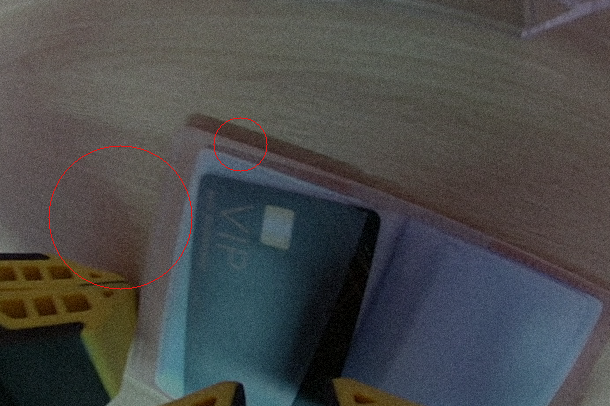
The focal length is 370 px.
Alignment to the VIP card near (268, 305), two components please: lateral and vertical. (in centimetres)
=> 0.6 to the left, then 1.1 up
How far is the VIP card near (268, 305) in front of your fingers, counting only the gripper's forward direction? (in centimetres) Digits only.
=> 2.5
